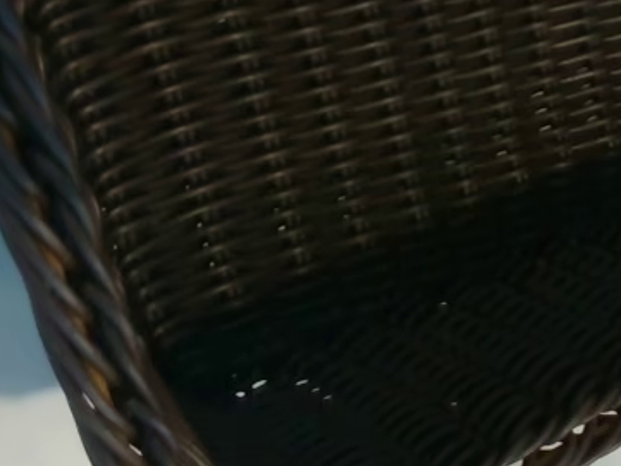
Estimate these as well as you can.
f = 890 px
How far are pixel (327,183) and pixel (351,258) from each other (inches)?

1.0

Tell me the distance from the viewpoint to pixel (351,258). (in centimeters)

27.8

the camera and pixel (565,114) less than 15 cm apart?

No.

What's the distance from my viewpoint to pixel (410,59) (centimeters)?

28.0

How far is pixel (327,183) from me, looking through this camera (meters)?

0.272

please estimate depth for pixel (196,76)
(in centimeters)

25.2

